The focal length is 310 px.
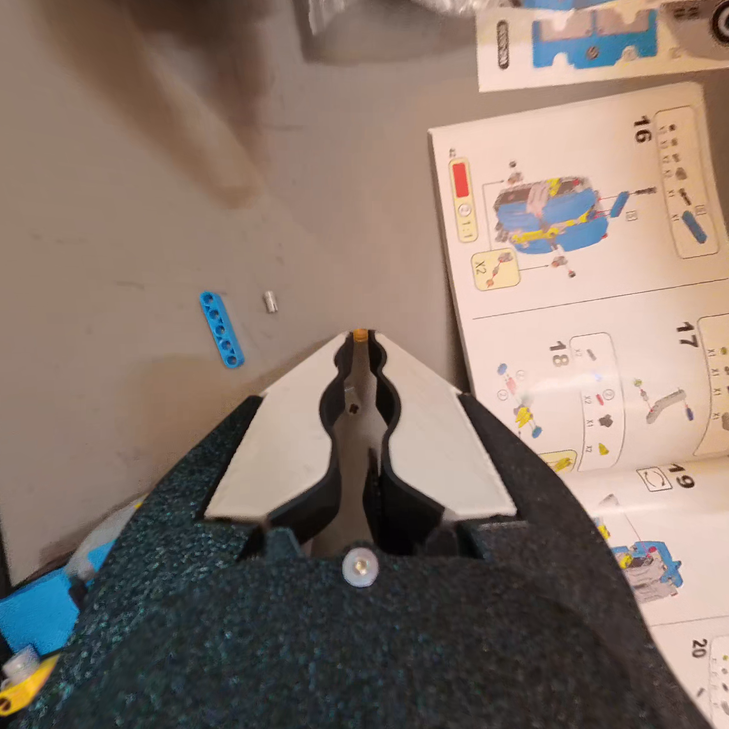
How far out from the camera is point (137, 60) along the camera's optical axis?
6.08 inches

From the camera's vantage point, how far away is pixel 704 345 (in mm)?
142

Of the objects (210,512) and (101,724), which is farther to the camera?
(210,512)

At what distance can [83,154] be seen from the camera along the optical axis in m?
0.158

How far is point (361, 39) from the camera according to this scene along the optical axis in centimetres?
15.2

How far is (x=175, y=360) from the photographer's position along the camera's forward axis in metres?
0.165

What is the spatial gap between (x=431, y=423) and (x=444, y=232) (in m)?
0.111

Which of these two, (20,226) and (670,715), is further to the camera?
(20,226)

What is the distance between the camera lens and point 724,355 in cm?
14.1

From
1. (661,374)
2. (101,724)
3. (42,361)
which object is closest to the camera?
(101,724)

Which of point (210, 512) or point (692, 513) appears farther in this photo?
point (692, 513)

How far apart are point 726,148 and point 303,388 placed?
229 millimetres

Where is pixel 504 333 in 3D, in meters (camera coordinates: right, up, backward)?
(0.067, 0.015, -0.150)

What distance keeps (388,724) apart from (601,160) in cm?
21.2

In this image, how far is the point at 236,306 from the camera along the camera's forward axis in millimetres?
162

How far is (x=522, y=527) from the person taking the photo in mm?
61

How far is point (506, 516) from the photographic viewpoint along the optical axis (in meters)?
0.063

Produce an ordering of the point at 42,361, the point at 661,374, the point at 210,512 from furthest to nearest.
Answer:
the point at 42,361
the point at 661,374
the point at 210,512

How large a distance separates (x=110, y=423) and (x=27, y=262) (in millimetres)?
92

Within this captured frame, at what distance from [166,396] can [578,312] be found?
0.211 m

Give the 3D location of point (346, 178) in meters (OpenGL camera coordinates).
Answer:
(-0.009, 0.093, -0.157)

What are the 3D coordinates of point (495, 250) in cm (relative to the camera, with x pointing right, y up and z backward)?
(6.4, 5.5, -15.3)

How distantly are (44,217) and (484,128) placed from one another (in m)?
0.224
